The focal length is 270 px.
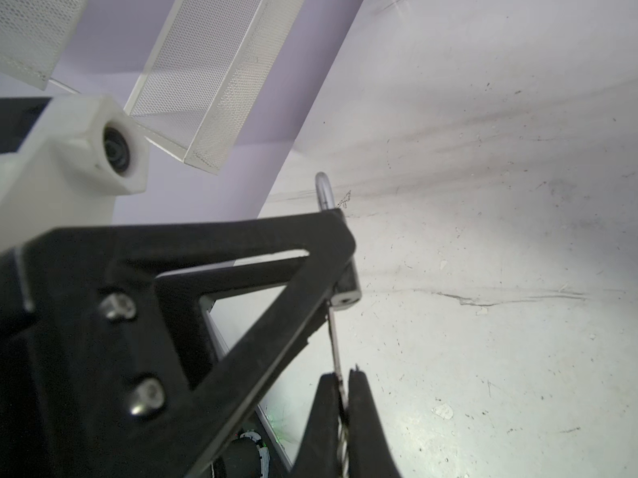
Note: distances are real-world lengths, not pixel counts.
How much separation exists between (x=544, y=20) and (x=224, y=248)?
40.0 cm

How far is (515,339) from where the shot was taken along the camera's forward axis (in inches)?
8.87

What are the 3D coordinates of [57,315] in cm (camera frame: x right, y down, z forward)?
(-5.5, 1.5, 6.2)

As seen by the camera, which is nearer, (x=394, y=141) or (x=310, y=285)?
(x=310, y=285)

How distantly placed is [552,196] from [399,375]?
0.722ft

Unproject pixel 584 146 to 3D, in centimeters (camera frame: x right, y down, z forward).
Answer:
(23.9, -7.7, 22.3)

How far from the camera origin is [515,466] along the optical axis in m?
0.207

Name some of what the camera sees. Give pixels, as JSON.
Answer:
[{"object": "key", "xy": [336, 345]}]

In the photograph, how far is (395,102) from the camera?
377 millimetres

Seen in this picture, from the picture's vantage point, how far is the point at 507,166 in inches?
10.27

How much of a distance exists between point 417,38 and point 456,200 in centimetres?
25.1

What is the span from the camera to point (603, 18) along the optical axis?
23.4 centimetres

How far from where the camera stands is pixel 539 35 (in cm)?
26.9

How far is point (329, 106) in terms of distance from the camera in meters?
0.470

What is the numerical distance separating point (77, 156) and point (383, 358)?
29.3cm

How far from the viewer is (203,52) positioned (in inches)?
15.30

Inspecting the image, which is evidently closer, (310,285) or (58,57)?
(310,285)

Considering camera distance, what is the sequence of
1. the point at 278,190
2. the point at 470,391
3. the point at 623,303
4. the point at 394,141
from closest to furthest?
the point at 623,303, the point at 470,391, the point at 394,141, the point at 278,190
